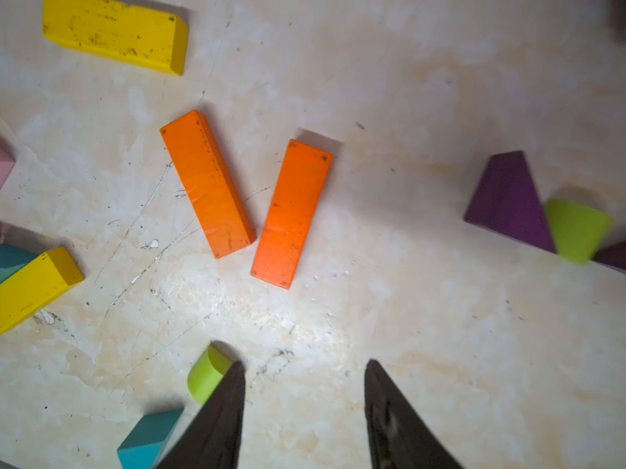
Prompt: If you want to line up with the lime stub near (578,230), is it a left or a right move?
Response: Right.

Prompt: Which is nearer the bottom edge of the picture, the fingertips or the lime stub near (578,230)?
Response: The fingertips.

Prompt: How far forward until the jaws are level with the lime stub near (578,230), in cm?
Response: 8.1 cm.

